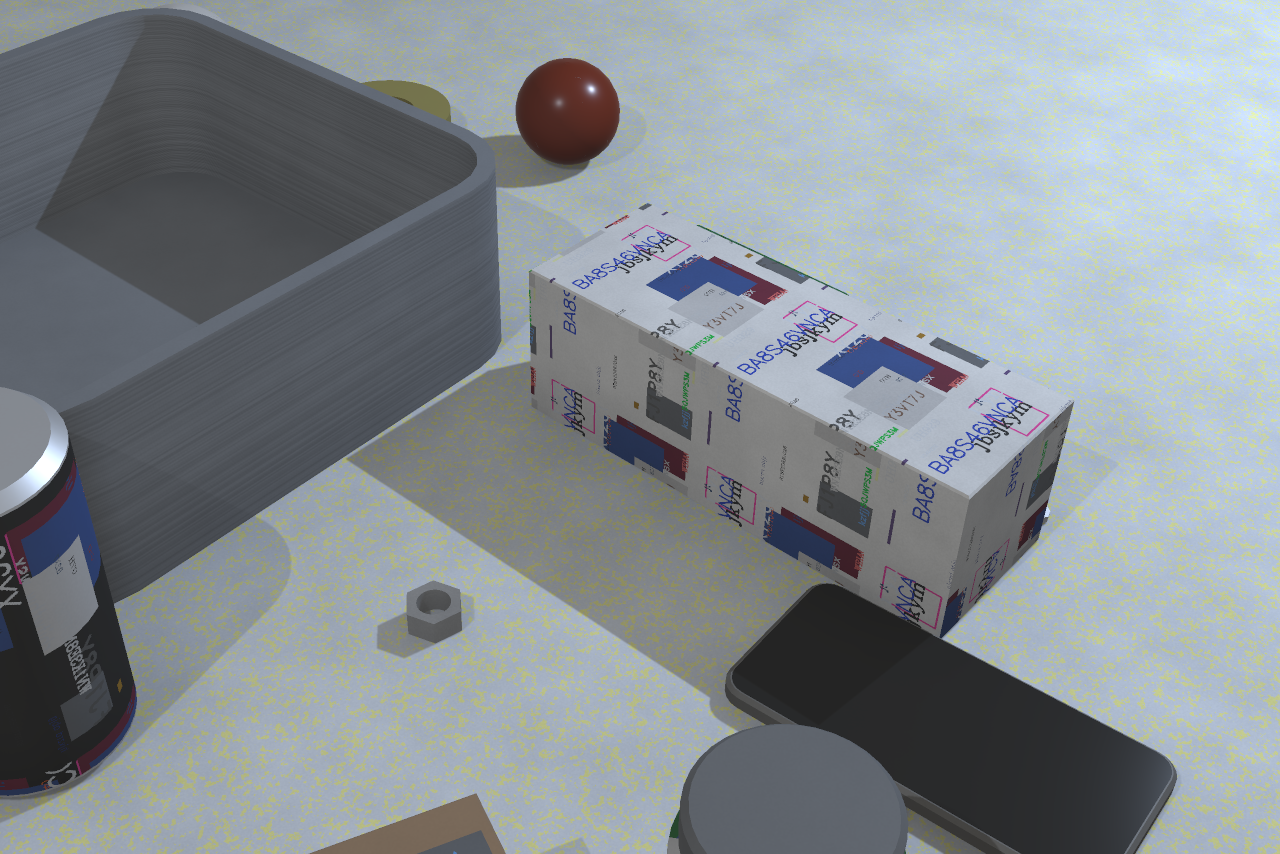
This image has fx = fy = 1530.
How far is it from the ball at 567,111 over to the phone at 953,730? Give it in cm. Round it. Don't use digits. Forty centimetres
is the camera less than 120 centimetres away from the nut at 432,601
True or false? True
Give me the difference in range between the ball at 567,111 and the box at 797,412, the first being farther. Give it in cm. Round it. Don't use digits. Twenty-four centimetres
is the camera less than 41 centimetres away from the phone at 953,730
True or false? False
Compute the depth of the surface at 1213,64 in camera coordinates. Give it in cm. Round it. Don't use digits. Ninety-four centimetres
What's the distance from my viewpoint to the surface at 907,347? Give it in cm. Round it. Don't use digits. Fifty-eight centimetres
